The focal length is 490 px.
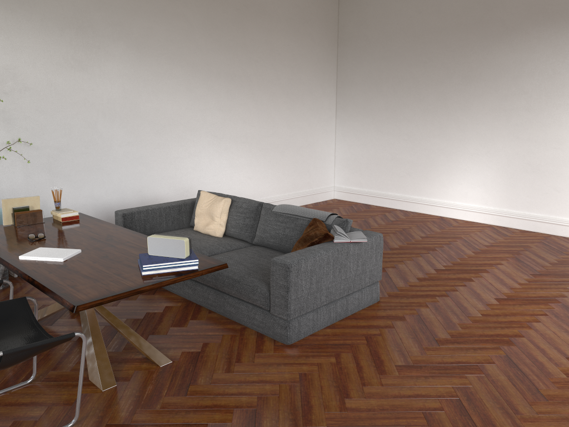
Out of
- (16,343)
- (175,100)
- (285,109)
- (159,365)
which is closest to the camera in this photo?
(16,343)

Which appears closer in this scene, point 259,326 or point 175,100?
point 259,326

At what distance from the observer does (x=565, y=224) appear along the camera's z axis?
22.1ft

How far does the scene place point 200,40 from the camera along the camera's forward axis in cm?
682

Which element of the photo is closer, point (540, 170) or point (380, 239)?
point (380, 239)

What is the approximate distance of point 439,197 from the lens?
7998 mm

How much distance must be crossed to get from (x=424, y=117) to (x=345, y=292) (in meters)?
4.79

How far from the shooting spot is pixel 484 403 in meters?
2.98

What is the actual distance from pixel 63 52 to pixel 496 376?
541cm

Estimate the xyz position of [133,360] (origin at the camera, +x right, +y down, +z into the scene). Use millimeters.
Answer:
(-1067, 964, 3486)

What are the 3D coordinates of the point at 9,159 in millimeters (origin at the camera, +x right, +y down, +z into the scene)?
(-2987, -705, 5345)

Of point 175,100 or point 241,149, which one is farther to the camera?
point 241,149

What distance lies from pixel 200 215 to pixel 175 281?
2.56 meters

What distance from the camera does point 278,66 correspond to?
7.95 meters

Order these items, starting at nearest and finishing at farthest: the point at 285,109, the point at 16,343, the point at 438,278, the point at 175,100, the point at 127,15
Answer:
1. the point at 16,343
2. the point at 438,278
3. the point at 127,15
4. the point at 175,100
5. the point at 285,109

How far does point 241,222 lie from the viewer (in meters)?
5.18

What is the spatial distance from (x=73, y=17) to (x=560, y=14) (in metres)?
6.03

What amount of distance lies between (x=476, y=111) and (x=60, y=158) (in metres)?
5.78

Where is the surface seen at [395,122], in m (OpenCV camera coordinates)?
(1.88, -1.73, 8.34)

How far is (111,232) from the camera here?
399 cm

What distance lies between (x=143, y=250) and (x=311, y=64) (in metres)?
5.97

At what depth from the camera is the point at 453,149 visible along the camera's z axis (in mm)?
7704

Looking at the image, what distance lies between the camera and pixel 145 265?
3.01 m
